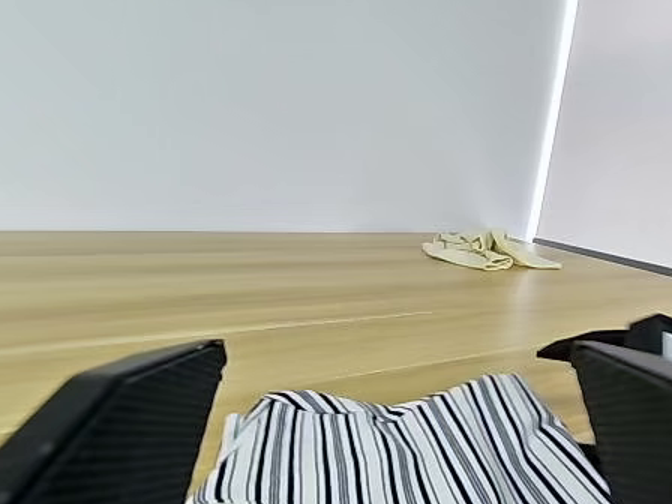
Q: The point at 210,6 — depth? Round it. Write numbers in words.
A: Sixty-nine centimetres.
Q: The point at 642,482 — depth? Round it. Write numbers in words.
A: Six centimetres.
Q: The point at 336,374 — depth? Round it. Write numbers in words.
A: Thirty-six centimetres.
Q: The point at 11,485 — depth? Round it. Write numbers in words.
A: Five centimetres.
